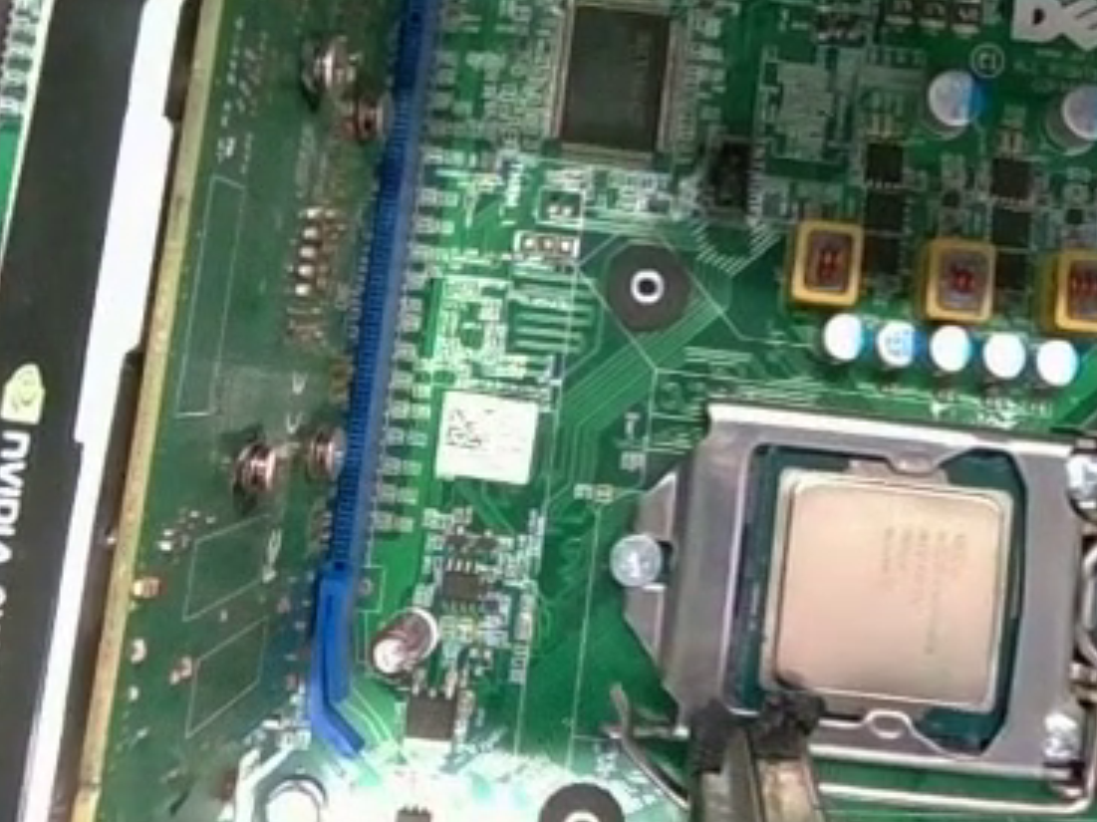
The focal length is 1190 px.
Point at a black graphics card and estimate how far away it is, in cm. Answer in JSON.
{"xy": [16, 533], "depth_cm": 9.4}
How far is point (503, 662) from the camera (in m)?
0.163
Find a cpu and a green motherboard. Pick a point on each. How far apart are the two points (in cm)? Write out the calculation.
Cpu: pixel (895, 578), depth ≈ 16.0 cm
Green motherboard: pixel (524, 231), depth ≈ 16.8 cm
Offset across the image ≈ 7.0 cm
Depth offset = 16.8 - 16.0 = 0.8 cm
Distance = sqrt(offset across the image^2 + depth offset^2) = sqrt(7.0^2 + 0.8^2) = 7.0 cm
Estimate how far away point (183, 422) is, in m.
0.099
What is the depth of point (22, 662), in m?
0.093
